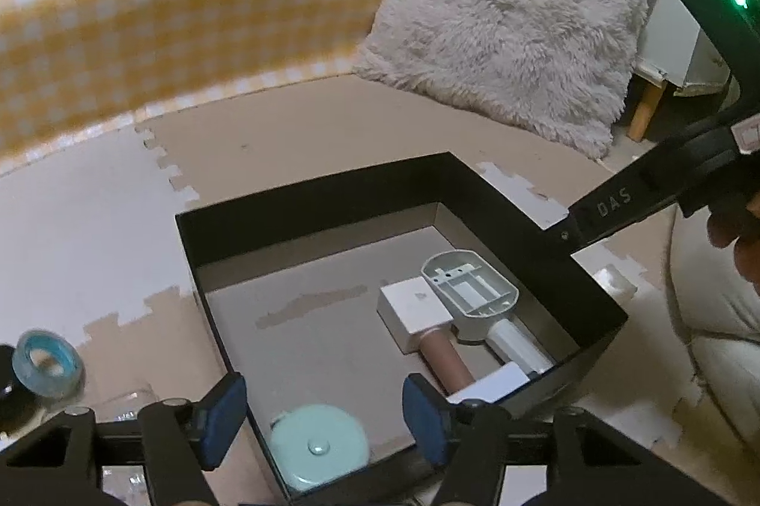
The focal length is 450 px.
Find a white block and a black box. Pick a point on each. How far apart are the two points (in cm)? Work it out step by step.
White block: at (410, 307), depth: about 26.3 cm
Black box: at (367, 226), depth: about 32.1 cm
Gap across the image: about 5.8 cm
Depth gap = 32.1 - 26.3 = 5.8 cm
Distance = sqrt(gap across the image^2 + depth gap^2) = sqrt(5.8^2 + 5.8^2) = 8.2 cm
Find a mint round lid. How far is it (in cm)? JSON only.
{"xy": [317, 443], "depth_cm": 20.9}
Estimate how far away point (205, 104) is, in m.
0.518
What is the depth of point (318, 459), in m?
0.203
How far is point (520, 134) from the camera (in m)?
0.496
